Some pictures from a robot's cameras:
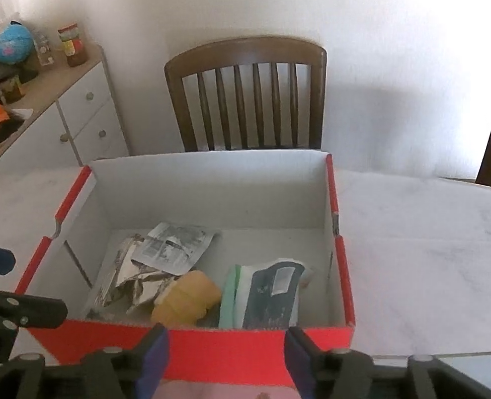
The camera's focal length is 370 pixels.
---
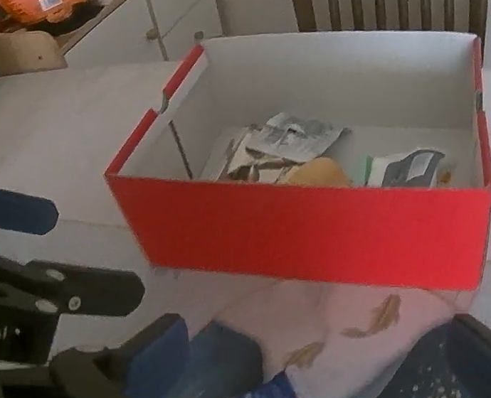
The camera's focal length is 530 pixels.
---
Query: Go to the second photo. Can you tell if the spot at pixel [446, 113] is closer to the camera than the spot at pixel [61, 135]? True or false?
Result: True.
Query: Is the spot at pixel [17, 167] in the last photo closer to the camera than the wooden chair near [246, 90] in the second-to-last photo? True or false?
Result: True.
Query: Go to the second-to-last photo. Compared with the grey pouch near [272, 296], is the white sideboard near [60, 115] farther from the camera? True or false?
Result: True.
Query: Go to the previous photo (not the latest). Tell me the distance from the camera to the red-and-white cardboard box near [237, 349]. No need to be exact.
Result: Roughly 10 inches.
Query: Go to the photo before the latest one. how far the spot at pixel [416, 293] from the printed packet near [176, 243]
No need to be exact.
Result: Roughly 10 inches.
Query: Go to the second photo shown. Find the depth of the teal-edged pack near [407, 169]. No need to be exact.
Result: Roughly 16 inches.
